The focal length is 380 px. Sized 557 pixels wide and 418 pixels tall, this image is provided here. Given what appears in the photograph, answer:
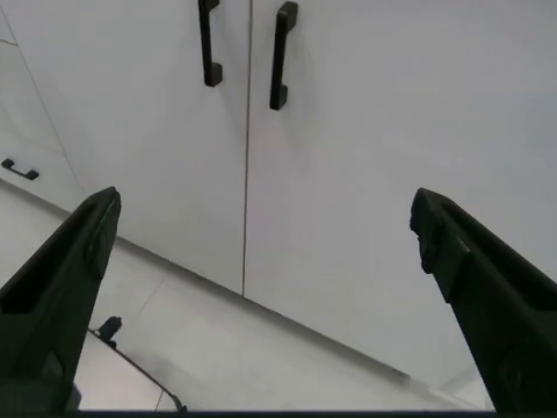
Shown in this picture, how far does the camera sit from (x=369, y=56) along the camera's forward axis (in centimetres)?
33.0

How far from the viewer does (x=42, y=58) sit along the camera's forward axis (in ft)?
1.717

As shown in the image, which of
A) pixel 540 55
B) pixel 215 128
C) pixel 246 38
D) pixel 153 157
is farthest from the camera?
pixel 153 157

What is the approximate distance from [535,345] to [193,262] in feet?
2.432

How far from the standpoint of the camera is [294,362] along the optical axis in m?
0.795

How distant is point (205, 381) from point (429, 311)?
47.3 centimetres

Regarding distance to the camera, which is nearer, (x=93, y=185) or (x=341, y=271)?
(x=341, y=271)

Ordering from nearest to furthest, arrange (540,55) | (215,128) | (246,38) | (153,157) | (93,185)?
1. (540,55)
2. (246,38)
3. (215,128)
4. (153,157)
5. (93,185)

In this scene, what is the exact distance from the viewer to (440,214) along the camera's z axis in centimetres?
11.2

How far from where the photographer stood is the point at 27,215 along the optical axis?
982mm

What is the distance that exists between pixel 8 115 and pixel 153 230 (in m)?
0.364

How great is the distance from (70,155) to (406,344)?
68.3 cm

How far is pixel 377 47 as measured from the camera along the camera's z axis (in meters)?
0.322

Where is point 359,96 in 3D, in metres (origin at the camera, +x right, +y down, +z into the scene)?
(0.073, -0.104, 0.360)

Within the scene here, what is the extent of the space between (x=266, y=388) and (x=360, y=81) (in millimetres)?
636

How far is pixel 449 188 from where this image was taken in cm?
38.6

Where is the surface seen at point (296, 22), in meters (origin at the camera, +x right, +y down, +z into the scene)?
(0.015, -0.165, 0.337)

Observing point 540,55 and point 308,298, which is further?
point 308,298

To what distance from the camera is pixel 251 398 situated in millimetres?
747

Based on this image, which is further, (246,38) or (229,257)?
(229,257)

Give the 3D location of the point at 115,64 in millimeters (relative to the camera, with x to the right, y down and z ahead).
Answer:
(-211, -187, 468)

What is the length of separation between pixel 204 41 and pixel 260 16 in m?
0.061

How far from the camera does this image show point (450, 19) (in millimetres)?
287
